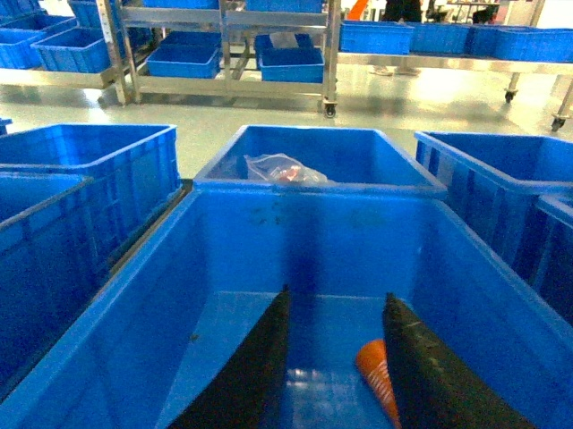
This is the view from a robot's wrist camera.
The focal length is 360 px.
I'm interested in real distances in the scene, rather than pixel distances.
Q: distance between the spot at pixel column 302, row 260 and the spot at pixel column 516, row 243? -> 0.309 meters
The spot at pixel column 369, row 221 vs the spot at pixel column 354, row 134, which is nearer the lens? -> The spot at pixel column 369, row 221
Estimate the distance between the camera and the spot at pixel column 277, row 161. -> 0.714 meters
